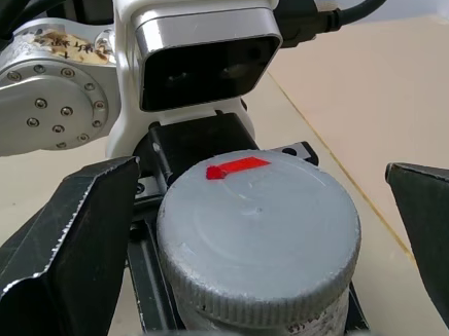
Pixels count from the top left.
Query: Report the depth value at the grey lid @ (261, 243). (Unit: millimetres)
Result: 91 millimetres
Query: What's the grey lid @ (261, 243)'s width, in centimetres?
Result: 4.7 centimetres
